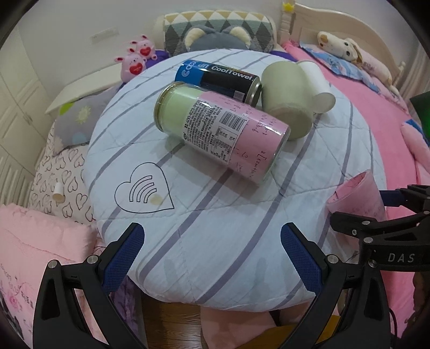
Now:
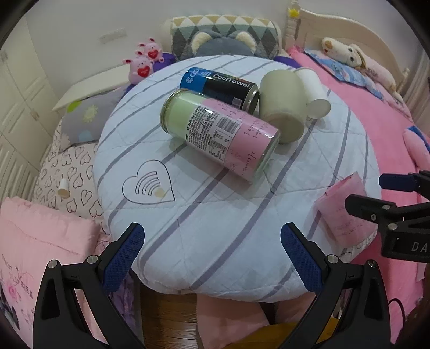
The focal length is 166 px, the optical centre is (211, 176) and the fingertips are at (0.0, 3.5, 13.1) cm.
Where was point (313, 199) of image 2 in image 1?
[323, 200]
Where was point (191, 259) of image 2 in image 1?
[195, 273]
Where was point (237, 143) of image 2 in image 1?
[244, 141]
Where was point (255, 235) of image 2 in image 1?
[265, 243]
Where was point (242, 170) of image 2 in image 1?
[250, 171]
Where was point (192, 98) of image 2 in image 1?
[190, 91]
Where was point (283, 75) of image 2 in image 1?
[286, 66]
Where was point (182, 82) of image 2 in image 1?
[177, 75]
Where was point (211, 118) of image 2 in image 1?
[212, 113]
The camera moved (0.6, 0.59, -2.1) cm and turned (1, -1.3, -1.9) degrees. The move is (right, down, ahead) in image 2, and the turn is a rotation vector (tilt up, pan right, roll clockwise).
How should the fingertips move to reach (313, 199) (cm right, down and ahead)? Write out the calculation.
In image 1: (323, 200)
Lens distortion: too large to triangulate
Depth by eye ≈ 17.5 cm
Right of the camera ≈ 12.5 cm
Down from the camera ≈ 2.9 cm
From the fingertips = (right, down, depth) − fingertips = (12.5, 2.9, 17.5) − (0.0, 3.5, 13.1) = (12.5, -0.6, 4.4) cm
Between the fingers? no
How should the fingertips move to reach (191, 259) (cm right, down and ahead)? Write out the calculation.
In image 1: (195, 273)
Lens distortion: too large to triangulate
Depth by eye ≈ 14.8 cm
Right of the camera ≈ -1.9 cm
Down from the camera ≈ 8.2 cm
From the fingertips = (right, down, depth) − fingertips = (-1.9, 8.2, 14.8) − (0.0, 3.5, 13.1) = (-1.9, 4.7, 1.7) cm
Between the fingers? no
